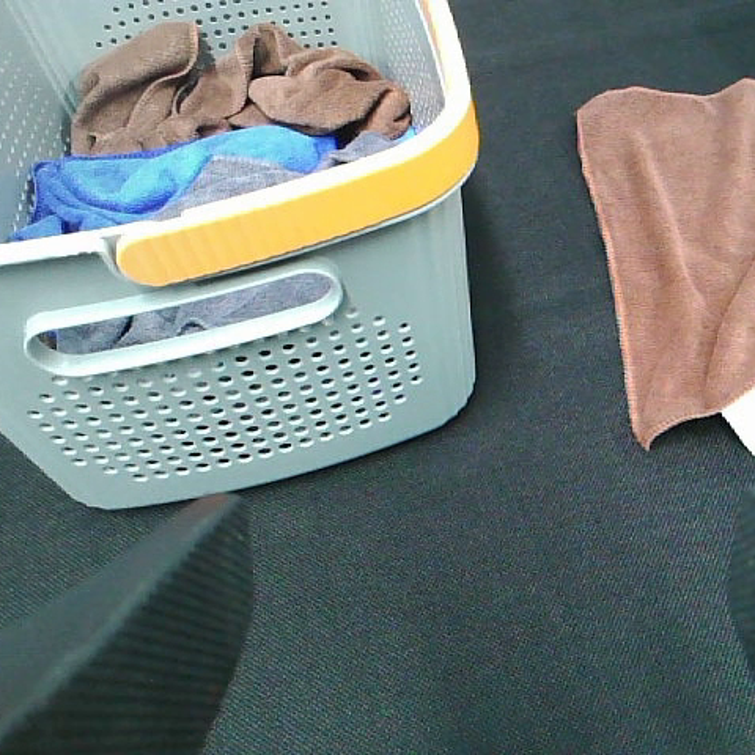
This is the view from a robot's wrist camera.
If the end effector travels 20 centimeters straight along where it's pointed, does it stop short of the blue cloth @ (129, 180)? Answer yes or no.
yes
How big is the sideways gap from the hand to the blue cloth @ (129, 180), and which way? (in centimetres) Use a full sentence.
The lateral shift required before the jaws line up with the blue cloth @ (129, 180) is 21.5 centimeters left.
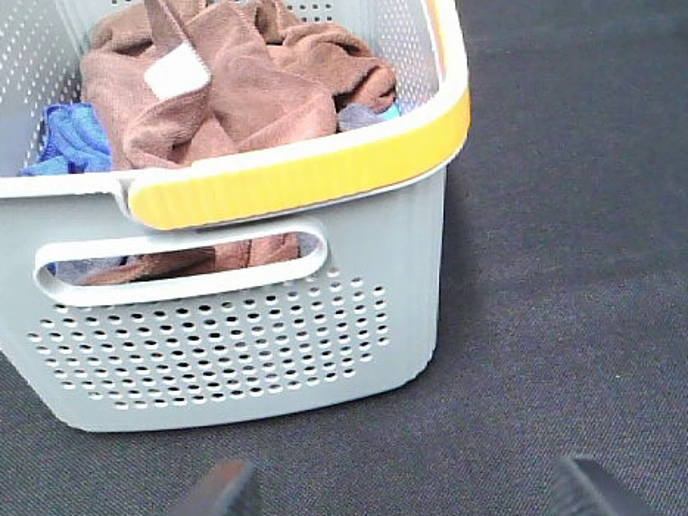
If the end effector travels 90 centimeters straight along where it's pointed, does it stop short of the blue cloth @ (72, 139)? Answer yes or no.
no
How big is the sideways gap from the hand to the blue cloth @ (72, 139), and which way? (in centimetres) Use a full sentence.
The lateral shift required before the jaws line up with the blue cloth @ (72, 139) is 20.8 centimeters left.
